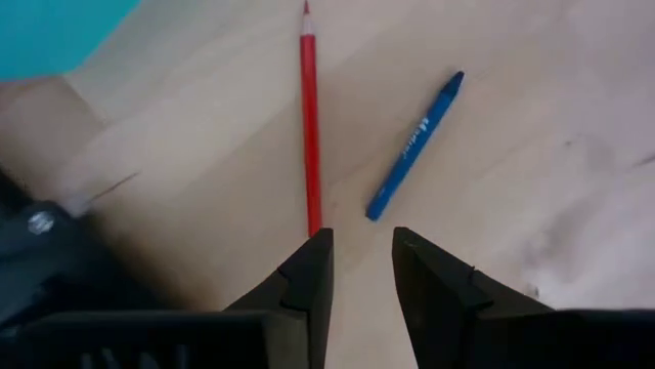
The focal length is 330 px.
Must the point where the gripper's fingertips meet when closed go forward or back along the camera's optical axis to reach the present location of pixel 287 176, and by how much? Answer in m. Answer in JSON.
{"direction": "forward", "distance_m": 0.066}

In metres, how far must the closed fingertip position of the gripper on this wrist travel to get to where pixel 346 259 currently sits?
0.085

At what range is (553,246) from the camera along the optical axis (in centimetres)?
19.5

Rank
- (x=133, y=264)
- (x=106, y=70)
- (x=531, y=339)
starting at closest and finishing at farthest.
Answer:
1. (x=531, y=339)
2. (x=106, y=70)
3. (x=133, y=264)

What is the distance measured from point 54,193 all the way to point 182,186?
0.067m

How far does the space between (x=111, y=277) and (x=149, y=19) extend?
128 mm

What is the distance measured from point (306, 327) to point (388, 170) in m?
0.125

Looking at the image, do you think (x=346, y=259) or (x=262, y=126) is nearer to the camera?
(x=262, y=126)

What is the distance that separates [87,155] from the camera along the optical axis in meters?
0.168

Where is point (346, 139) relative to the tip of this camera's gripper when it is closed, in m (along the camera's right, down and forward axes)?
(-0.002, -0.044, 0.062)

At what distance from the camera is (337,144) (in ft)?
0.566

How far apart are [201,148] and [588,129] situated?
206 millimetres

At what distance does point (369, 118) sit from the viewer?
6.67 inches

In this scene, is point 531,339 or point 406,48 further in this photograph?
point 406,48

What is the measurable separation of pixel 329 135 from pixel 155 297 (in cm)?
13.3

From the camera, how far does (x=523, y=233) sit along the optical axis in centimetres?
19.2

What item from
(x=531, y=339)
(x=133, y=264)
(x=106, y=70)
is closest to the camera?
(x=531, y=339)

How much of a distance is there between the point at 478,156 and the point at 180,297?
18.6cm

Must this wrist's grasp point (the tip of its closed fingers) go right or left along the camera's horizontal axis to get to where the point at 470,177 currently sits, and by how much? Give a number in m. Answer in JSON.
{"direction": "right", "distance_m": 0.066}

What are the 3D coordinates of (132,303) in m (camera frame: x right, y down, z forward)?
(-0.106, 0.062, 0.175)

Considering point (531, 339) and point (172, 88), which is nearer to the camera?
point (531, 339)

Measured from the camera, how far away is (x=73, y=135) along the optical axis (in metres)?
0.165

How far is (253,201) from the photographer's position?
17.9cm

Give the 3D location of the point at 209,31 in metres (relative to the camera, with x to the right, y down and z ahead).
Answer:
(-0.057, -0.074, 0.155)

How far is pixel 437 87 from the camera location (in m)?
0.167

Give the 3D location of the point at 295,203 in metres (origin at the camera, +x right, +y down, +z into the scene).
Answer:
(-0.019, 0.008, 0.180)

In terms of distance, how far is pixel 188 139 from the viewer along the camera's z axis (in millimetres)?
168
